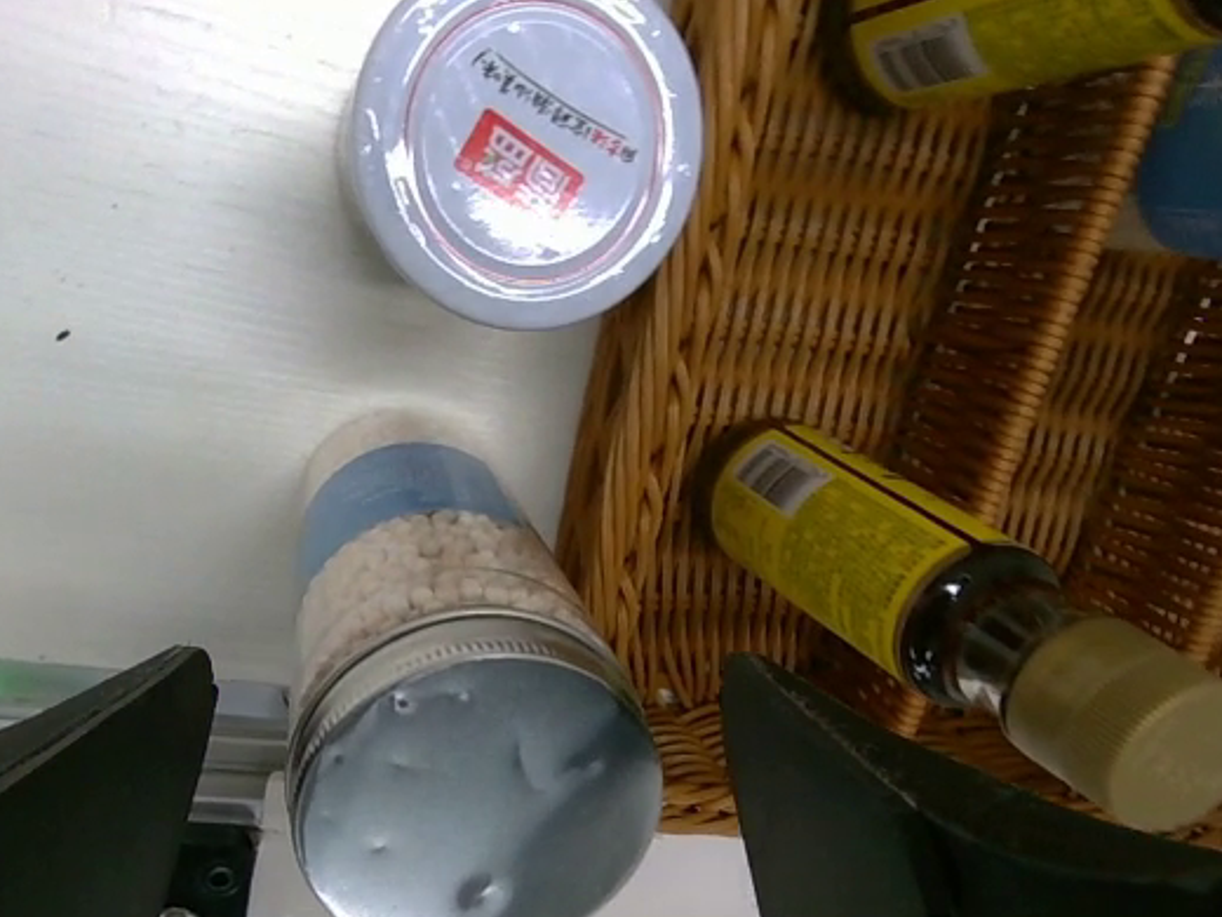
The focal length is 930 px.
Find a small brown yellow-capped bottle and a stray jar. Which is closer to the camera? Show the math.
Small brown yellow-capped bottle: pixel (964, 614), depth ≈ 17.9 cm
Stray jar: pixel (525, 132), depth ≈ 15.4 cm
Comparison: 15.4 < 17.9
Answer: stray jar
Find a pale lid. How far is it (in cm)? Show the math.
Pixel: (1110, 708)
Edge pixels: (1089, 797), (1176, 652)
Span in pixels = √((1176 - 1089)² + (797 - 652)²) = 169 px
Physical span ≈ 2.7 cm
Depth = focal length · physical span / span in pixels = 930 · 2.7 / 169 = 14.9 cm
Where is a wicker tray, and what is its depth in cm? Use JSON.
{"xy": [901, 285], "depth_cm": 26.7}
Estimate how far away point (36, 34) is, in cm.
21.4
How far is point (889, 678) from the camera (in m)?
0.270
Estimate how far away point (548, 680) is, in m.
0.133
